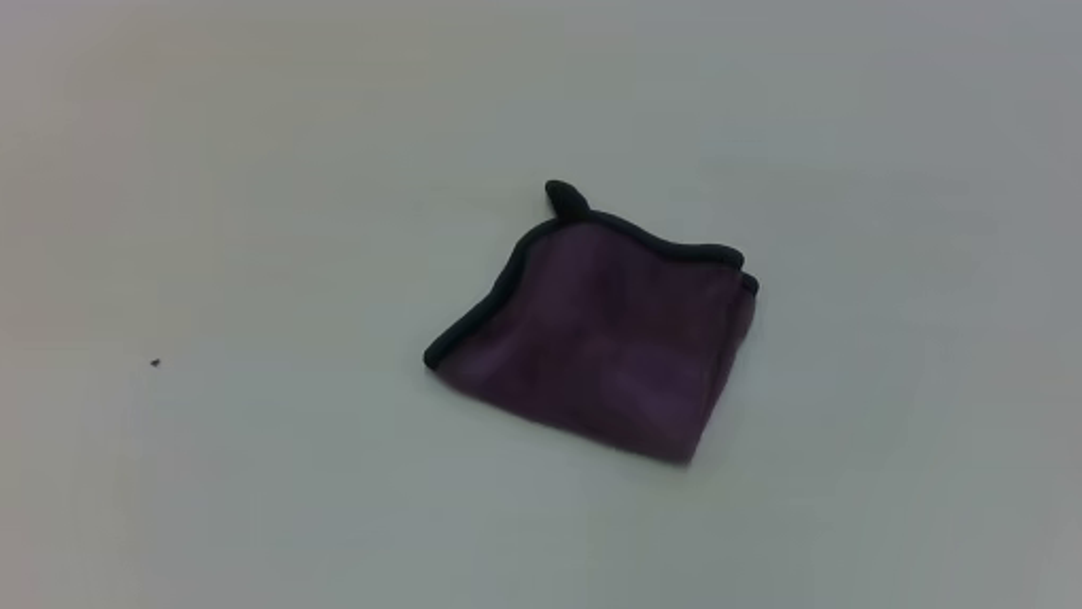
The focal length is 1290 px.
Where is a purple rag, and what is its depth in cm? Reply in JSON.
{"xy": [609, 329], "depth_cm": 58.7}
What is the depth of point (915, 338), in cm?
60.9
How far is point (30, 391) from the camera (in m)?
0.573
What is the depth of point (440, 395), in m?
0.580
